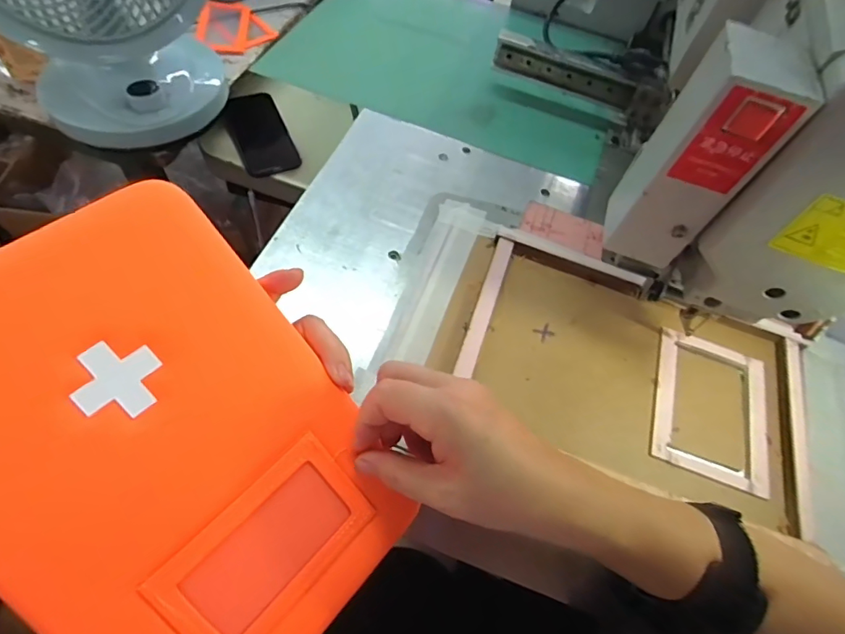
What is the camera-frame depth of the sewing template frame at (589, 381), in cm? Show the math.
Opposite edges: (449, 301), (791, 443)
True size across the line of sight ≈ 31.5 cm
Apparent size = √((791 − 449)² + (443 − 301)²) = 370 px
Focal length ≈ 480 px
Distance = focal length × true size / apparent size = 480 × 31.5 / 370 = 40.9 cm
